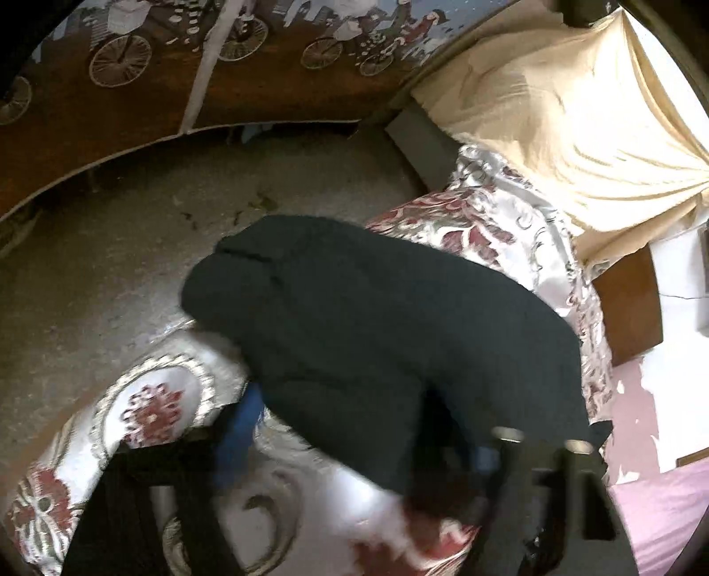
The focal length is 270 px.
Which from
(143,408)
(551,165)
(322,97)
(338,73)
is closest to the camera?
(143,408)

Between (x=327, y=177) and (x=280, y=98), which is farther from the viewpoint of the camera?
(x=327, y=177)

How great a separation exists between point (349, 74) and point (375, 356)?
25.01 inches

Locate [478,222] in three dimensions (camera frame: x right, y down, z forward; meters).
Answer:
(0.120, -0.080, 0.227)

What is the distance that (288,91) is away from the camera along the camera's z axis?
0.416 m

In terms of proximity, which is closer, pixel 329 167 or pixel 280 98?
pixel 280 98

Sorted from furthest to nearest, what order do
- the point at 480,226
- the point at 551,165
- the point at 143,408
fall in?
the point at 551,165 → the point at 480,226 → the point at 143,408

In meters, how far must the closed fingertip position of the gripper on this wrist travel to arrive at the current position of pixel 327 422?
0.036

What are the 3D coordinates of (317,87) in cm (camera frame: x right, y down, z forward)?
(-7.1, -48.2, 45.1)

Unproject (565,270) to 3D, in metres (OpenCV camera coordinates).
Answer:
(0.296, -0.052, 0.288)

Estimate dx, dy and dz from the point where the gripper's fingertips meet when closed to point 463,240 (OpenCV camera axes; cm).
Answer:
(9.4, -9.1, 7.8)

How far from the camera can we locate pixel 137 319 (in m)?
0.420

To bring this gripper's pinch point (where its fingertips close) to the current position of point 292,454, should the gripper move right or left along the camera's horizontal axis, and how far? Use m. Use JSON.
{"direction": "left", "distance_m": 0.022}

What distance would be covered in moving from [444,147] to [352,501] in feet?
3.592

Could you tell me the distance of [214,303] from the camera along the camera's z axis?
0.115m

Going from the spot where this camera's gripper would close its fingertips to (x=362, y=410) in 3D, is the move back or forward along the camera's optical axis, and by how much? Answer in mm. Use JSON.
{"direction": "back", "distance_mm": 26}

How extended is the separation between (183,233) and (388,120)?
977 millimetres

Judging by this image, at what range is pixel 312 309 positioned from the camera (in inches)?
4.84

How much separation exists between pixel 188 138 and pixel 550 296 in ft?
2.777

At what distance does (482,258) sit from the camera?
0.205 metres

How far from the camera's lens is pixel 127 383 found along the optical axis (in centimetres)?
10.0

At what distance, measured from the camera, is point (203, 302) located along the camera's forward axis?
0.115 meters

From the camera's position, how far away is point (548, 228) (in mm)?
293

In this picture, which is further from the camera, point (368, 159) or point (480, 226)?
point (368, 159)

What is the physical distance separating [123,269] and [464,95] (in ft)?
3.728

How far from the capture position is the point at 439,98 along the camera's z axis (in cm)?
74.9

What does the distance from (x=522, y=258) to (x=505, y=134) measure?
30.06 inches
